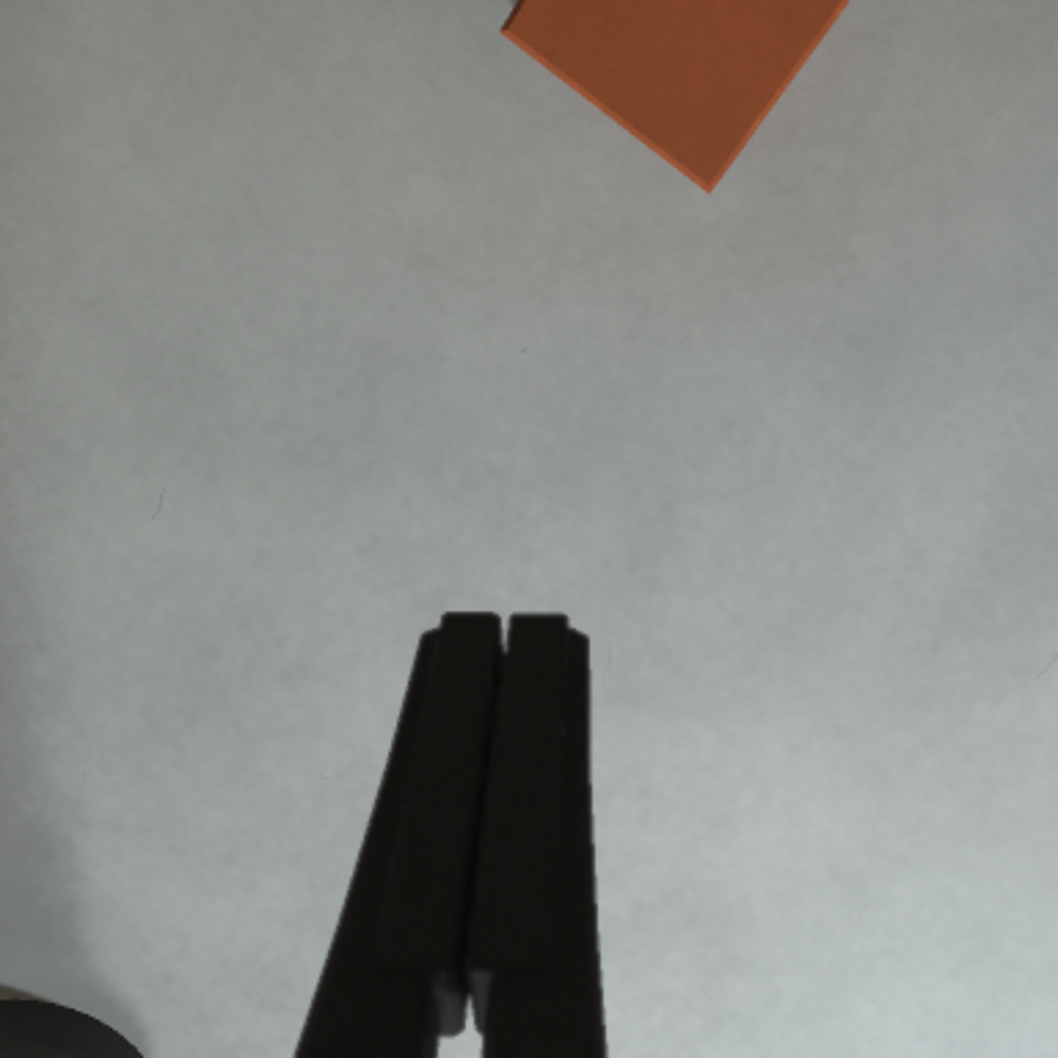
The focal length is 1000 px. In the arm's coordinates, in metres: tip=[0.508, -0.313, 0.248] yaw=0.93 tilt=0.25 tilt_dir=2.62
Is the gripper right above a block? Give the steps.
Block: at (676, 67)
Where the gripper would land: (597, 285)
Offset right in the image ≈ 0.018 m
Offset up in the image ≈ 0.053 m
Image right, in the arm's axes = (cos(yaw), sin(yaw)) = (cos(0.93), sin(0.93)) = (0.598, 0.802)
Image up, in the arm's axes = (-sin(yaw), cos(yaw)) = (-0.802, 0.598)
Move = offset right × image right + offset up × image up = 0.018 × (0.598, 0.802) + 0.053 × (-0.802, 0.598) = (-0.032, 0.046) m
Target = tip + move = (0.508, -0.313) + (-0.032, 0.046) = (0.476, -0.267) m
Length of the move = √((-0.032)² + 0.046²) = 0.056 m
Lined up (within 0.02 m)? 0.056 ≥ 0.02, so no
